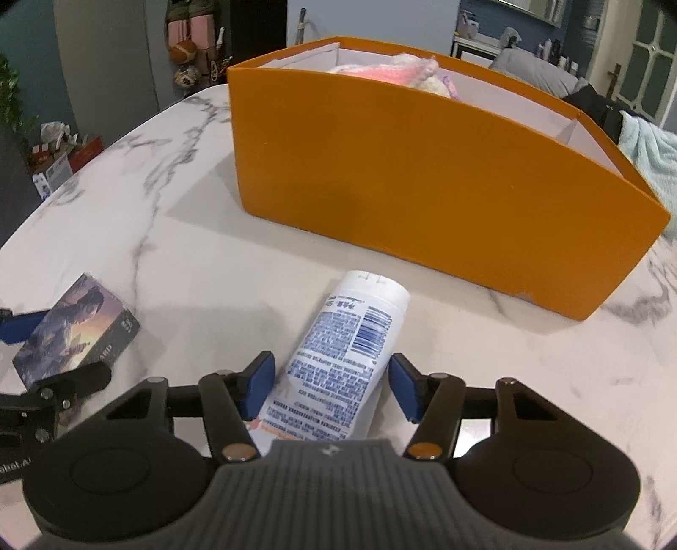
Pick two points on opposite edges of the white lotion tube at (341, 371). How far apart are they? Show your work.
True size ≈ 4.3 cm
Edge pixels: (298, 345), (379, 395)
Size in pixels = √((379 − 298)² + (395 − 345)²) = 95 px
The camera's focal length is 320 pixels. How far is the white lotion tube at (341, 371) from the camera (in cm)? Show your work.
Distance from the camera = focal length × true size ÷ size in pixels = 320 × 4.3 ÷ 95 = 14.5 cm
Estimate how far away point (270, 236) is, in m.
0.225
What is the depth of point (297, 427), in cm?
11.2
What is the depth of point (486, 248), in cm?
18.3
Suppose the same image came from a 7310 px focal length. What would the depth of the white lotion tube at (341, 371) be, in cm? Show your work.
Distance from the camera = focal length × true size ÷ size in pixels = 7310 × 4.3 ÷ 95 = 330.9 cm
